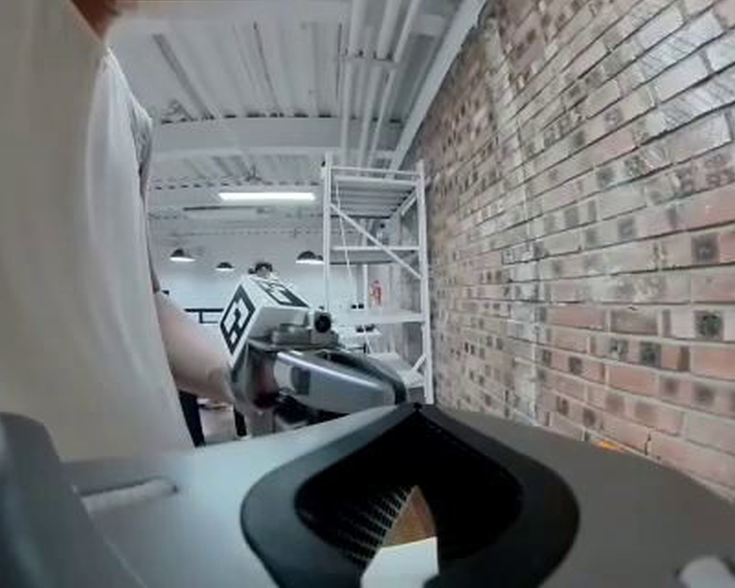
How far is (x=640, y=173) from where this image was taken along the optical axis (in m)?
0.311

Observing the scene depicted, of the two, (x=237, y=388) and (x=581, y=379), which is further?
(x=581, y=379)

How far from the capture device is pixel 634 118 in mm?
296

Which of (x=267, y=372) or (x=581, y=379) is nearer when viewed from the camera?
(x=267, y=372)

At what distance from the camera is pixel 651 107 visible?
10.12 inches

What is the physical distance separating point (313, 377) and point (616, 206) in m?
0.572

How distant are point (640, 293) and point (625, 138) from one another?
294mm

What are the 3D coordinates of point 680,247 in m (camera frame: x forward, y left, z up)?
(0.256, -0.472, 0.065)

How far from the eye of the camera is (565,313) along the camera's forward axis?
1.753 ft

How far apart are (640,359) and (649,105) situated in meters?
0.459

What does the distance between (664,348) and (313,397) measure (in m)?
0.516

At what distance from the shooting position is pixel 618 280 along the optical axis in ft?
1.262

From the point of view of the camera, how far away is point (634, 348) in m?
0.349

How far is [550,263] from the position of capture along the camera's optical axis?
58.4 cm

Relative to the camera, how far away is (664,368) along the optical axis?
0.946 ft

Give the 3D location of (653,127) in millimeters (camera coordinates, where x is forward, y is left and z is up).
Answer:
(265, -467, 282)

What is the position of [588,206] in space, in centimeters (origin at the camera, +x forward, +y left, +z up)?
(44.3, -45.2, 18.0)

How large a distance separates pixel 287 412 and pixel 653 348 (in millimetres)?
541

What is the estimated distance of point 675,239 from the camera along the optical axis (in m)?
0.265

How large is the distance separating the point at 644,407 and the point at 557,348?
252 millimetres
